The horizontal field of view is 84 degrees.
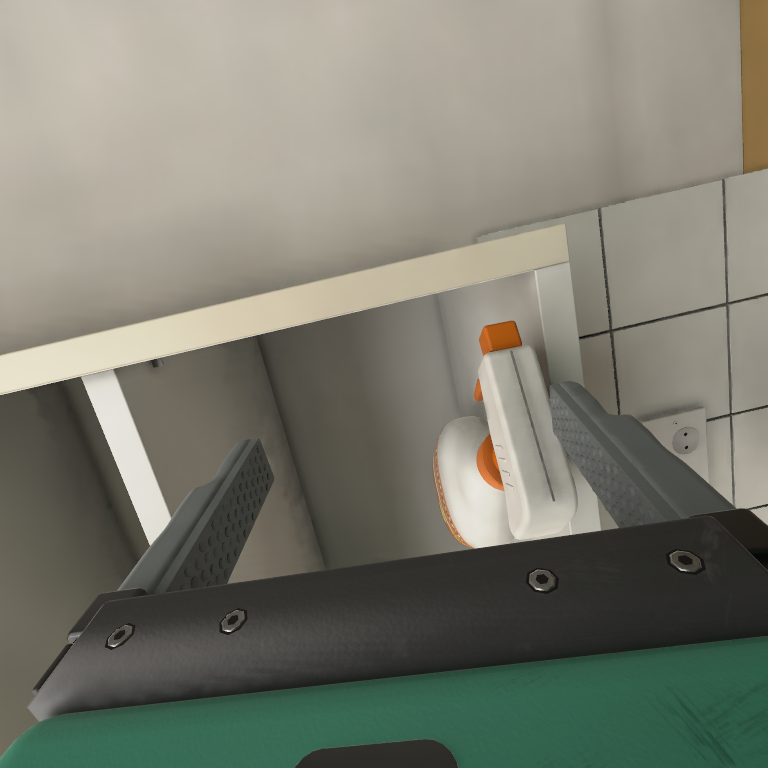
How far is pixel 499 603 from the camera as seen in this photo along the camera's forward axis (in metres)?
0.06

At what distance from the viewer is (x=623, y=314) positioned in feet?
1.74

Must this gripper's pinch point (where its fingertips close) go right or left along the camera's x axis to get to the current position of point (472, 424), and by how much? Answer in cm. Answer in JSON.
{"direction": "right", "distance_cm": 5.9}

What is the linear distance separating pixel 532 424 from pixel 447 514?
193 millimetres

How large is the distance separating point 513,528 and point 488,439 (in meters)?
0.05

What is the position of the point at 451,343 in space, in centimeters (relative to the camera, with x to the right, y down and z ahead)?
(7.6, -4.5, 47.6)

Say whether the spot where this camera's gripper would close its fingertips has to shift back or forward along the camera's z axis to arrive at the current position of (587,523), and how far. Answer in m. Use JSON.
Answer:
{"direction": "forward", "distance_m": 0.075}

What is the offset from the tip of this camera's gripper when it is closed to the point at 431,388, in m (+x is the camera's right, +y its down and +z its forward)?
(0.050, -0.014, 0.355)

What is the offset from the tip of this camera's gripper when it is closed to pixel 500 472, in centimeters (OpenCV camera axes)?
(4.8, 2.3, 4.0)

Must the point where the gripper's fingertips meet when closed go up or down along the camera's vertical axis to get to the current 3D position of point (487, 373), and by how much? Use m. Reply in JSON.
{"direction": "up", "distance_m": 0.024}

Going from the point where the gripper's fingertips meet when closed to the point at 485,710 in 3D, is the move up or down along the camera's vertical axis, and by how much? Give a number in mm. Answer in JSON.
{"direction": "down", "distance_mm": 19}

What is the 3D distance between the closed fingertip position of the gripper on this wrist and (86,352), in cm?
15.9

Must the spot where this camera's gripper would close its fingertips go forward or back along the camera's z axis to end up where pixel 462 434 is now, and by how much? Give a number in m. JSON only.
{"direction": "forward", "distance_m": 0.145}

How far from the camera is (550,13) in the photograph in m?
0.46

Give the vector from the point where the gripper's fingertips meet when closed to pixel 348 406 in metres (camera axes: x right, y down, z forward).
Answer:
(-0.051, 0.008, 0.355)

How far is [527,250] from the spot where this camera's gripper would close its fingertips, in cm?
11.0

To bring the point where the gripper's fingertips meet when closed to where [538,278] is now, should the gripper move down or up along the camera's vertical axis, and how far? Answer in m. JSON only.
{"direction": "up", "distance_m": 0.071}

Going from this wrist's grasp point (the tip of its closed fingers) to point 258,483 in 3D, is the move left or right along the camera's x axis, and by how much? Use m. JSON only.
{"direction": "left", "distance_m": 0.054}

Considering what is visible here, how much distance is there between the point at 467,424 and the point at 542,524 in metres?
0.14

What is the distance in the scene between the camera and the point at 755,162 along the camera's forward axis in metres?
0.50
